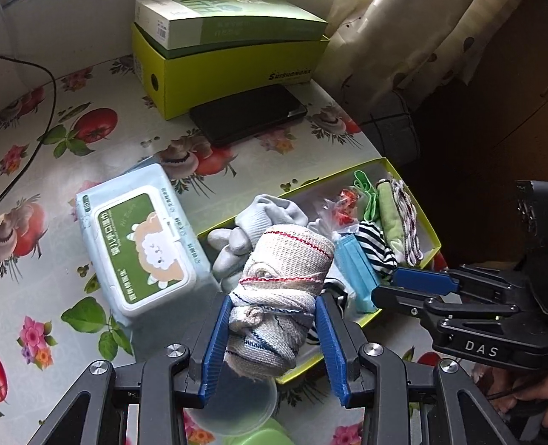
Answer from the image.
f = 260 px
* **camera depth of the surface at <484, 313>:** 115 millimetres
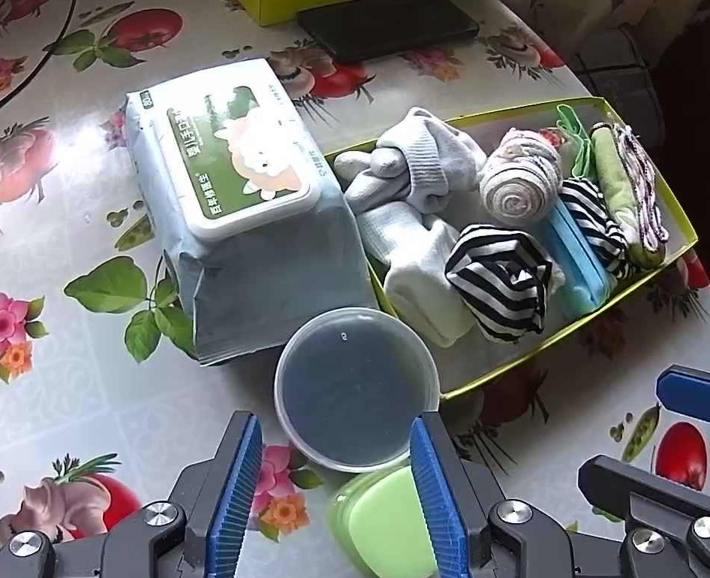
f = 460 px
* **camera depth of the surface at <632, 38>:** 678 millimetres
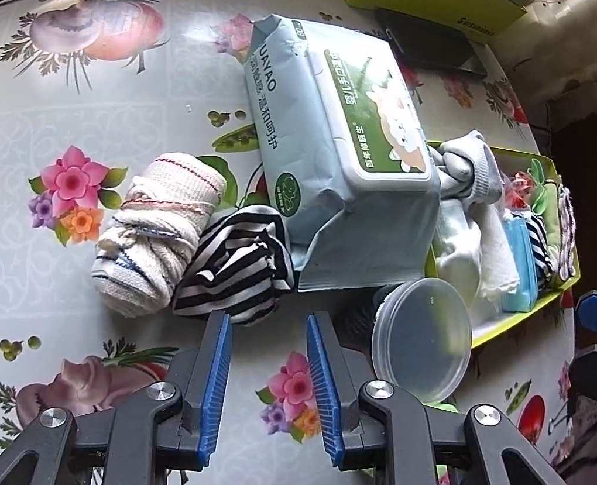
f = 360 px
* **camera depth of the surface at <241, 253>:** 178 millimetres
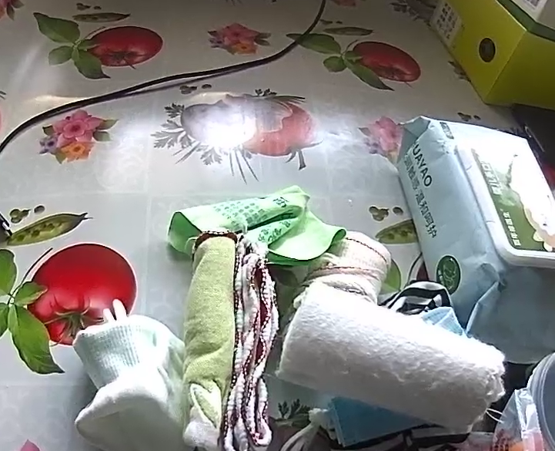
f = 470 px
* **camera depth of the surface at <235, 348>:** 213 millimetres
